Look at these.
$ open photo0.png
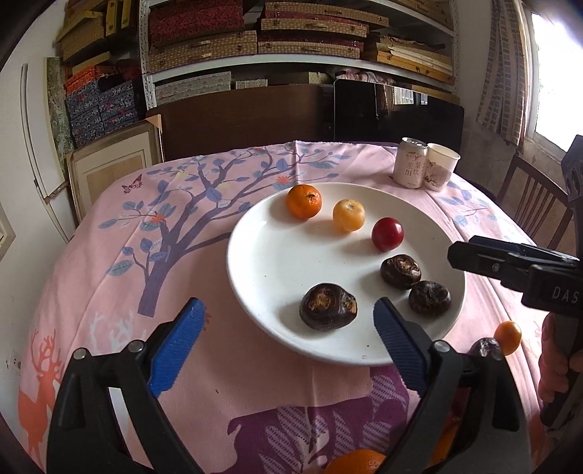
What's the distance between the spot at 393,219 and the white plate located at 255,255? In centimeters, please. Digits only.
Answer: 16.1
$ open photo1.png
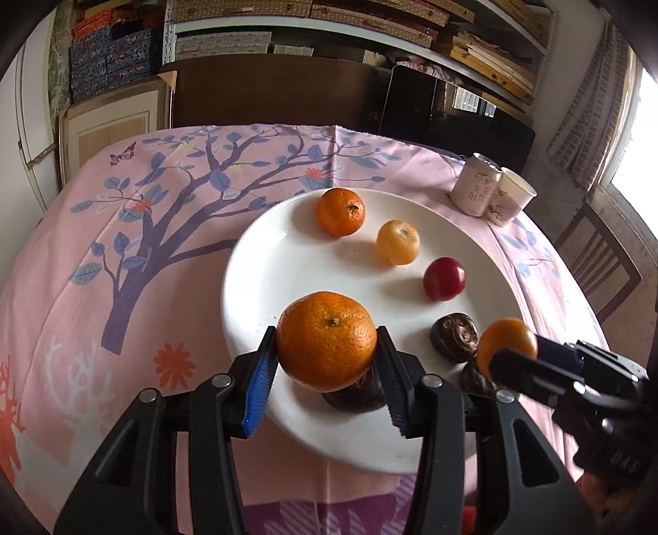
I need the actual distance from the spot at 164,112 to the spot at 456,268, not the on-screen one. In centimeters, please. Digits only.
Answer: 107.7
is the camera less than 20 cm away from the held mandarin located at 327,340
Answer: Yes
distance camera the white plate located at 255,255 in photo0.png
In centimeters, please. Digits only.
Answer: 23.5
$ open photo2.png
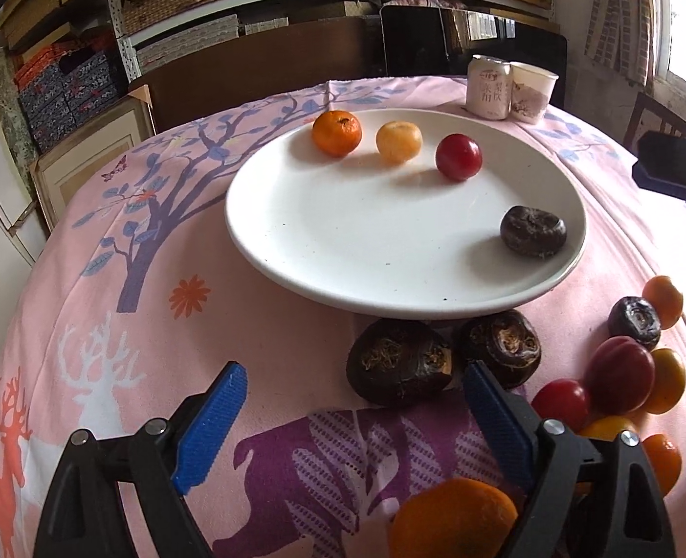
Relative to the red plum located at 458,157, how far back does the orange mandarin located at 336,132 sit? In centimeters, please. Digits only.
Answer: 3.5
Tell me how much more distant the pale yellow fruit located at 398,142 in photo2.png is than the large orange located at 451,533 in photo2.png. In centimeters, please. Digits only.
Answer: 17.0
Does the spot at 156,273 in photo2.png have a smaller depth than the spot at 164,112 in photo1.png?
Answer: Yes
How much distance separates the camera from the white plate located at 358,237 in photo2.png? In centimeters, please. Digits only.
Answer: 19.0
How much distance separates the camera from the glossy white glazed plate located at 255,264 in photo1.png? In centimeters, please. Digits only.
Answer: 18.3
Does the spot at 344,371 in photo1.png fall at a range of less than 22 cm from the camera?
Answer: Yes
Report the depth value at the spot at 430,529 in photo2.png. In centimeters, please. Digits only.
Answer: 6.5
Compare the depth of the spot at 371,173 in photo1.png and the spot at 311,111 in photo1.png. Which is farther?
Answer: spot at 311,111 in photo1.png
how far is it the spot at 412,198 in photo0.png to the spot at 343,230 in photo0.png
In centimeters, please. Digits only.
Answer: 18.0
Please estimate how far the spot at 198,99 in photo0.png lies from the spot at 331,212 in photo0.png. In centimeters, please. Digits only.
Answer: 98.4
